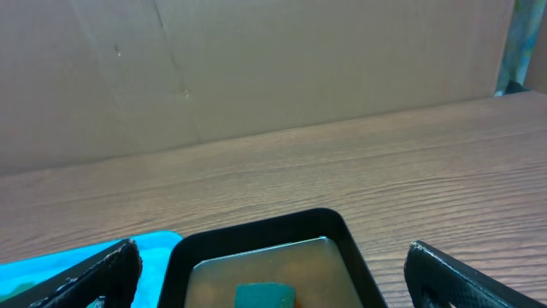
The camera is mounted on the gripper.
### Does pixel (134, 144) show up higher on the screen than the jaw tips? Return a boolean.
true

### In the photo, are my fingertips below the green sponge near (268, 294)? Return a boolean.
false

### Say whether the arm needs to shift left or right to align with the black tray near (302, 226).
right

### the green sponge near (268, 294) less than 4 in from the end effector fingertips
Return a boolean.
false

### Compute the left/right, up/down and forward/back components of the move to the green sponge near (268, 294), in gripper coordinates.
0.1 in to the left / 5.5 in down / 3.7 in forward

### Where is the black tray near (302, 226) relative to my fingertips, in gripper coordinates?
1.4 in to the right / 5.4 in down / 7.2 in forward

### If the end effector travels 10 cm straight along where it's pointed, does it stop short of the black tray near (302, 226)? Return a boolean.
true

